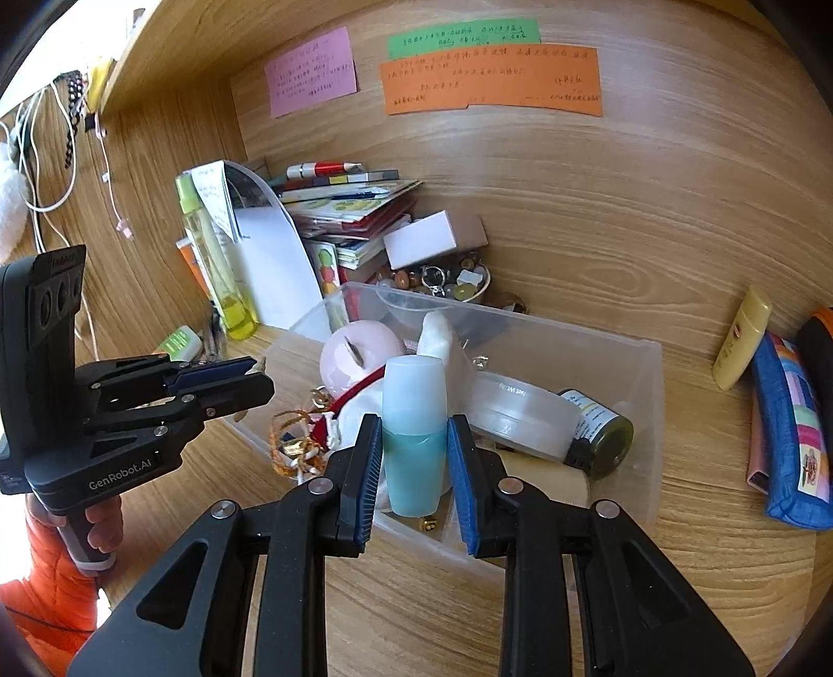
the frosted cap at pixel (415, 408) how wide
around 2.4 cm

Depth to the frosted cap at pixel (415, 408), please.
around 11.5 cm

